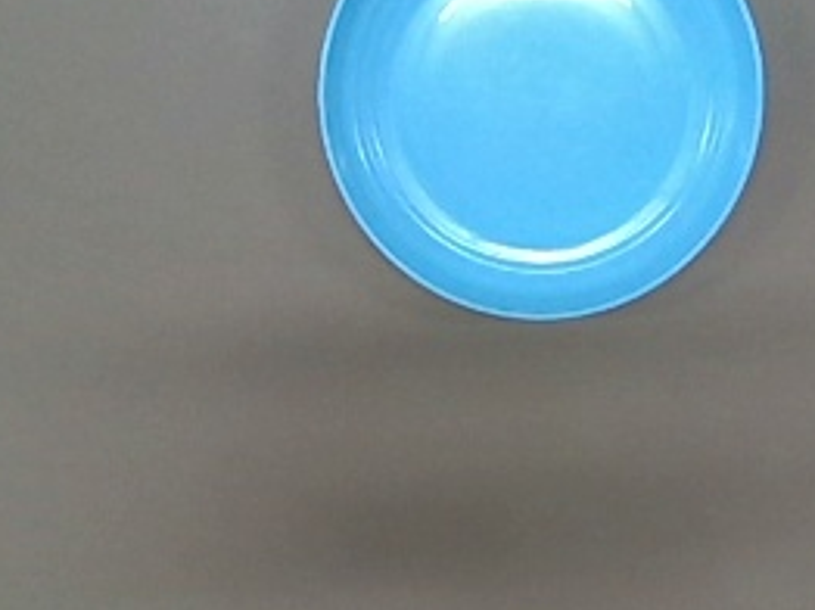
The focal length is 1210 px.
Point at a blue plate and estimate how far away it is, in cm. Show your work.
Location: (545, 60)
Opposite edges: (321, 93), (760, 93)
Size in pixels = 760 - 321 = 439 px
Actual size ≈ 19.4 cm
Distance from the camera = focal length × actual size / size in pixels = 1210 × 19.4 / 439 = 53.5 cm
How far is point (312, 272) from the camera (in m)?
0.578
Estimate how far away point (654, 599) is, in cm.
62.4
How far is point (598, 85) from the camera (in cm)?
54.9
